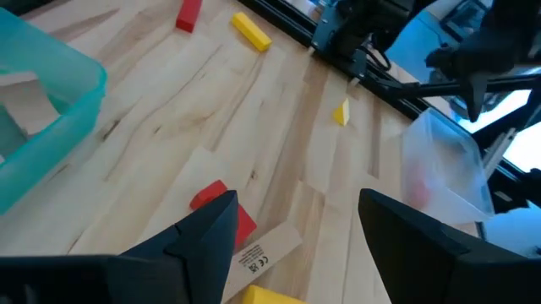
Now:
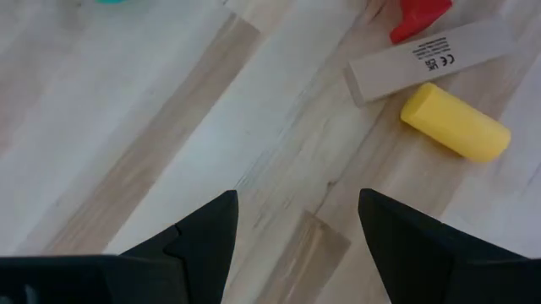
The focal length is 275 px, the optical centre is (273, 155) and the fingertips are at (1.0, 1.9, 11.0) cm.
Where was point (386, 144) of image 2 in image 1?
out of view
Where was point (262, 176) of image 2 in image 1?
out of view
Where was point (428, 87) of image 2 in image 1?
[252, 288]
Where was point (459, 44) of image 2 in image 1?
[269, 246]
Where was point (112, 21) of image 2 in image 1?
out of view
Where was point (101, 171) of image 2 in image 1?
out of view
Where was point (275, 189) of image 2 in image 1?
out of view
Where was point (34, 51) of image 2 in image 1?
out of view
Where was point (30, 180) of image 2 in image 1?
out of view
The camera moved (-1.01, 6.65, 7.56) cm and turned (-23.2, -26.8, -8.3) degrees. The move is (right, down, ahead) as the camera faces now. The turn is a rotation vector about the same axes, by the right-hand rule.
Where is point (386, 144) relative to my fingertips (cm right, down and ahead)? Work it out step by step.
Same point in image 1: out of view, so can't triangulate
Depth by eye ≈ 19.6 cm
Right of the camera ≈ 8.2 cm
Down from the camera ≈ -0.7 cm
Offset = (right, down, depth) - fingertips = (8.2, -0.7, 19.6) - (1.0, 1.9, 11.0) = (7.2, -2.6, 8.6) cm
Would closing now pinch that exact spot? no
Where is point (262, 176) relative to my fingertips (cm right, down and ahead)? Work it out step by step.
Same point in image 1: out of view, so can't triangulate
Depth by eye ≈ 18.6 cm
Right of the camera = (x - centre x) × depth / focal length = (262 - 273) × 18.6 / 275 = -0.7 cm
Down from the camera = (y - centre y) × depth / focal length = (176 - 155) × 18.6 / 275 = 1.4 cm
Offset = (right, down, depth) - fingertips = (-0.7, 1.4, 18.6) - (1.0, 1.9, 11.0) = (-1.7, -0.5, 7.6) cm
Would closing now pinch that exact spot? no
